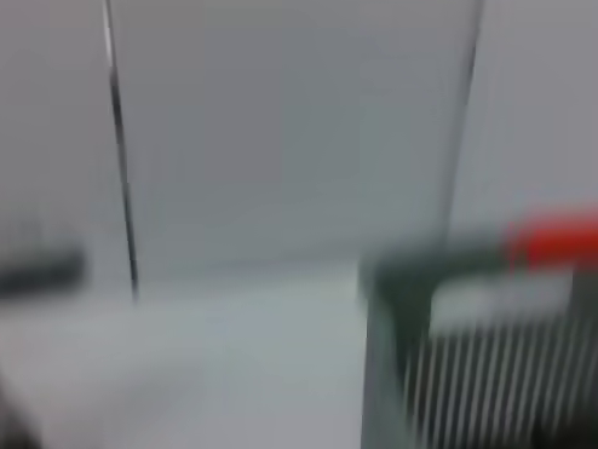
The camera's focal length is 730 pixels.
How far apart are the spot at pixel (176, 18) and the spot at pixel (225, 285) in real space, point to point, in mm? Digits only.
276
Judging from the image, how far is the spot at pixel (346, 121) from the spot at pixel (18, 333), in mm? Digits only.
390
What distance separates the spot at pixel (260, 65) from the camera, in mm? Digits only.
716
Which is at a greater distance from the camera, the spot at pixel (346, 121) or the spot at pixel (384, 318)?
spot at pixel (346, 121)
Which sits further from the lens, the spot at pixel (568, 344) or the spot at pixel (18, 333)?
spot at pixel (18, 333)
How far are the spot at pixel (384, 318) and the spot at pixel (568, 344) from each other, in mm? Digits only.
210
